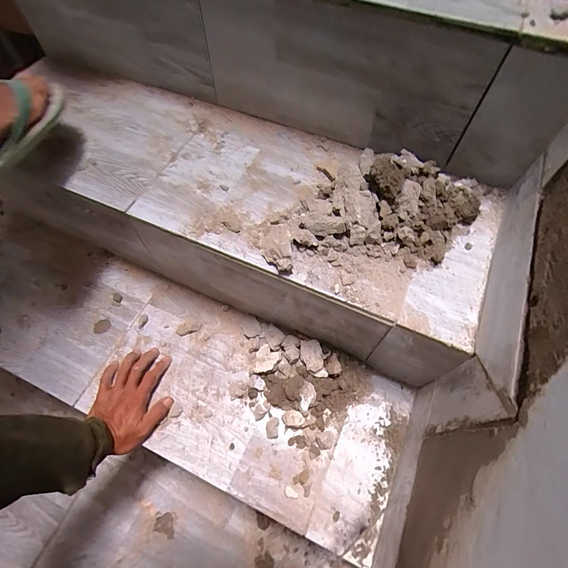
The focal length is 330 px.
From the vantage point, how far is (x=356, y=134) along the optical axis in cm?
52.8

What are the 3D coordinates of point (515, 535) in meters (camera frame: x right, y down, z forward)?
(0.150, 0.163, 0.214)

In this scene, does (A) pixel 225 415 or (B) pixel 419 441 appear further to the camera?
(A) pixel 225 415

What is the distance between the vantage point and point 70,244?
67.5 cm

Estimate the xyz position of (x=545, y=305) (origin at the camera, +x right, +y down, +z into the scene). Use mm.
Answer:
(228, 19, 286)

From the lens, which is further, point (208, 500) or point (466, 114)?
point (208, 500)

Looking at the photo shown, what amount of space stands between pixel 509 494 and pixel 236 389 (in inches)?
15.30

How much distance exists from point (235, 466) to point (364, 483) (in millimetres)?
191

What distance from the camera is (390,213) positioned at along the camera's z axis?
0.45 meters

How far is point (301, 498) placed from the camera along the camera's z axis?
0.47 meters

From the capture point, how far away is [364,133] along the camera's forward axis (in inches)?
20.48

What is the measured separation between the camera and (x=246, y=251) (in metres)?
0.45

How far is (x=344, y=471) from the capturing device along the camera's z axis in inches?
19.28

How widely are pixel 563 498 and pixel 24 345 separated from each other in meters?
0.73

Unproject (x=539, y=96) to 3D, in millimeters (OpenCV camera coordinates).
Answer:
(304, -224, 389)

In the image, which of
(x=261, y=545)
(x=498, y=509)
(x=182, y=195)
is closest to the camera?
(x=498, y=509)

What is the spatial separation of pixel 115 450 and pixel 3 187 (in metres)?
0.53

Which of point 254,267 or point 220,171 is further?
point 220,171

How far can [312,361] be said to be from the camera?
1.739ft

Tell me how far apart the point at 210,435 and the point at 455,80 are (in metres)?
0.59

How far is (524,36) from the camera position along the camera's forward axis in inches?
13.65

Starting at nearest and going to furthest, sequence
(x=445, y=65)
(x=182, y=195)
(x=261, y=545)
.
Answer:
(x=445, y=65) → (x=182, y=195) → (x=261, y=545)

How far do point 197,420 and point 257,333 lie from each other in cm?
16.8
